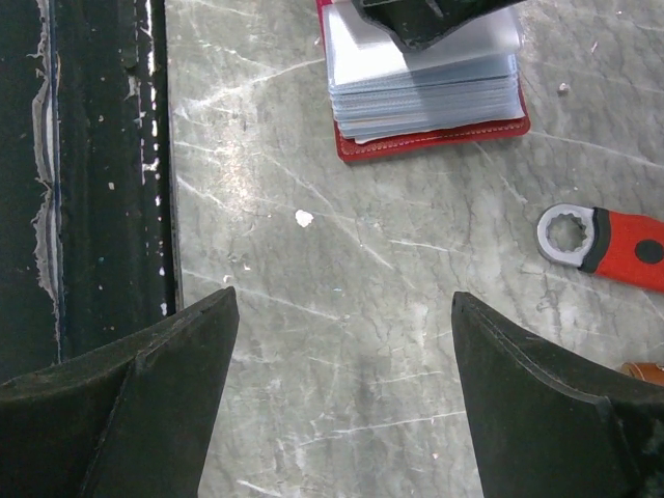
Seen from the camera, which is farther off, the spot at x=260, y=474 or the spot at x=475, y=313? Tell me briefly.
The spot at x=260, y=474 is farther.
Give the depth of the spot at x=523, y=190 relative to the camera. Give it in inches. Roughly is fine. Tell me briefly.
It's roughly 9 in from the lens.
what is distance of the spot at x=163, y=37 to the camera
Give it in inches. Roughly is fine. Tell me briefly.
11 in.
From where this photo was taken, how far away is the spot at x=54, y=212 in inches? Roughly is fine. Tell me briefly.
That's 11 in.
For this image, determine the depth of the spot at x=415, y=296. Give it in inches. Roughly is fine. Tell me briefly.
About 9 in.
Estimate how far the spot at x=415, y=296 lies from the spot at x=54, y=212 in the physical scene. Give it in inches. Roughly is fine. Tell me briefly.
It's about 8 in.
Guess how far the spot at x=249, y=400 is from the lens. Give it in inches. Roughly is fine. Tell me briefly.
It's 10 in away.
In three-dimensional space, how far apart are the spot at x=523, y=190 and the spot at x=163, y=37 in inches? Roughly is fine. Tell me briefly.
Looks like 9 in.
